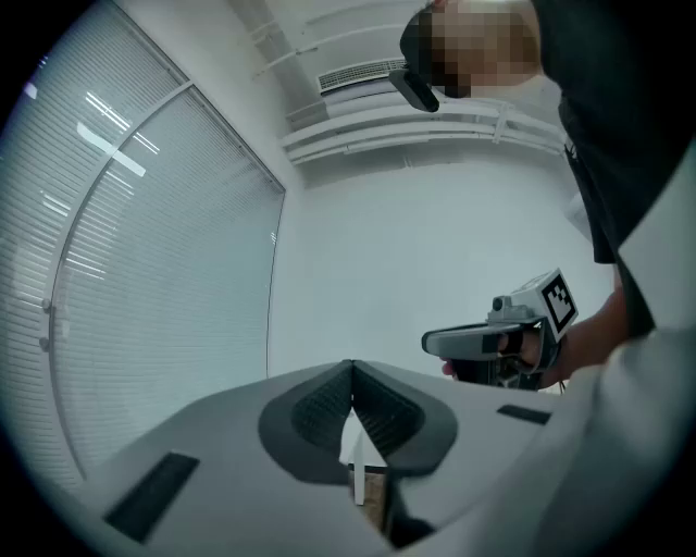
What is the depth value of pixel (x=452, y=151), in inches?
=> Maybe 49.6 in.
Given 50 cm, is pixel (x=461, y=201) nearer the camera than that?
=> No.
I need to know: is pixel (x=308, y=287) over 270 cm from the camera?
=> No.
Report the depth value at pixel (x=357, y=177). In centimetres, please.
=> It's about 139.6 cm away.
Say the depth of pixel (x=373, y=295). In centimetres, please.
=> 107.4 cm from the camera.
